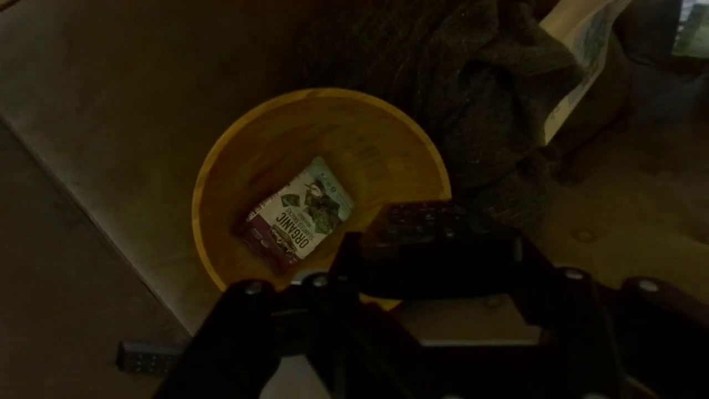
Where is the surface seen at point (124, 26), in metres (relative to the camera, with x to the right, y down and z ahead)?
(-0.282, -0.213, 0.493)

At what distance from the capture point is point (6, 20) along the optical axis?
0.492 metres

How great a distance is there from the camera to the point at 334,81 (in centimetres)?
46.2

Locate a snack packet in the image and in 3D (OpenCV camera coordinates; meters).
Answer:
(302, 211), at (-0.069, 0.012, 0.513)

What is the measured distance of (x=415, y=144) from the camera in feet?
1.434

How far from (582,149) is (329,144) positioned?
1.497 ft

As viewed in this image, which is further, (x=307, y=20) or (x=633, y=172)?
(x=633, y=172)

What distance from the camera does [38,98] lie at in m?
0.505

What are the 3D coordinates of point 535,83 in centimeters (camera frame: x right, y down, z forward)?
(18.6, -12.3, 42.2)

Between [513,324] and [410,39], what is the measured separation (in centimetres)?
35.9

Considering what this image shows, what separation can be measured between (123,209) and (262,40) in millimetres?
291

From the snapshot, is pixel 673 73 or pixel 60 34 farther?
pixel 673 73

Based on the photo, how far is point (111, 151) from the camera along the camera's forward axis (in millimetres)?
524

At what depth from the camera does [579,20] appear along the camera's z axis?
495mm

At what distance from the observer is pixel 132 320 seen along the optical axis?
0.566m

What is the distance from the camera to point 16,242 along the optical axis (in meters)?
0.520

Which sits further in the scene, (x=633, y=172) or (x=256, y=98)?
(x=633, y=172)

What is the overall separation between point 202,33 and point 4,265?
1.265 feet
